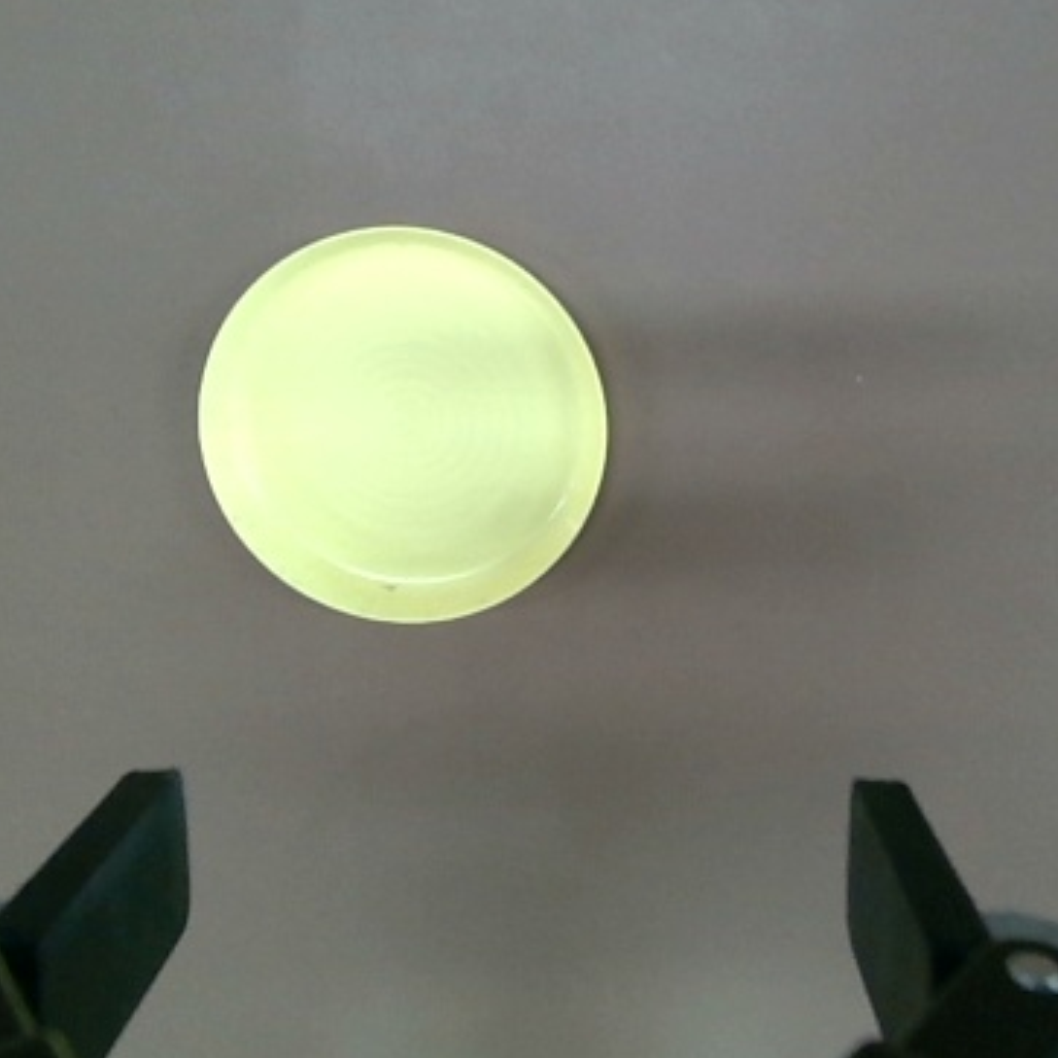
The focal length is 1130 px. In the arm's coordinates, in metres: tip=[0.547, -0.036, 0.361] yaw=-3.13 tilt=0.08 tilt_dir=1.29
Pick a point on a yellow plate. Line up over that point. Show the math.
Yellow plate: pixel (403, 415)
Going straight down, the gripper lands at: (587, 375)
Error right in the picture ≈ -0.086 m
Error up in the picture ≈ -0.019 m
Picture right, in the arm's axes = (cos(yaw), sin(yaw)) = (cos(-3.13), sin(-3.13)) = (-1.000, -0.012)
Picture up, in the arm's axes = (-sin(yaw), cos(yaw)) = (0.012, -1.000)
Move = error right * picture right + error up * picture up = -0.086 * (-1.000, -0.012) + (-0.019) * (0.012, -1.000) = (0.086, 0.020) m
New position = tip + move = (0.547, -0.036) + (0.086, 0.020) = (0.633, -0.016) m
Length of the move = sqrt(0.086^2 + 0.020^2) = 0.088 m
Lined up before the move (within 0.02 m)? 0.088 >= 0.02, so no
